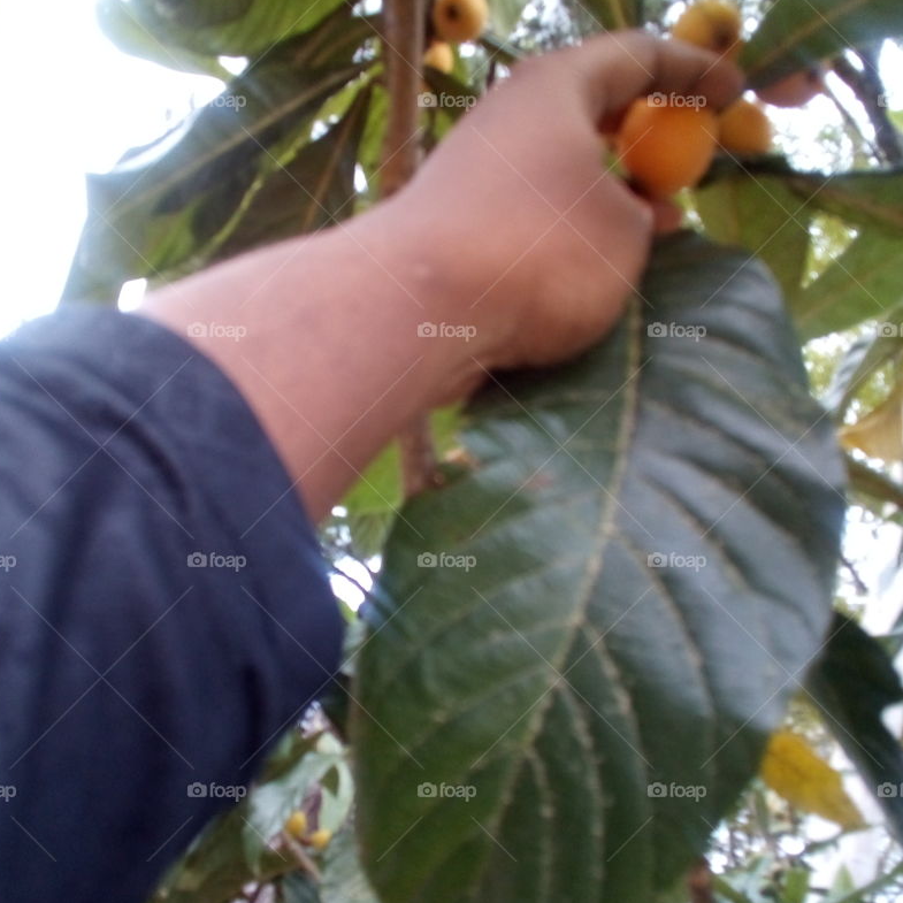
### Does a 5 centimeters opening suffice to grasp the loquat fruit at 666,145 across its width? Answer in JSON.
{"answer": true}

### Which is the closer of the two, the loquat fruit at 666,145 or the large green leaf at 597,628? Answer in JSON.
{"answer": "large green leaf"}

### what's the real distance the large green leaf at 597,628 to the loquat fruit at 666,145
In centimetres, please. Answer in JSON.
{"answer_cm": 22}

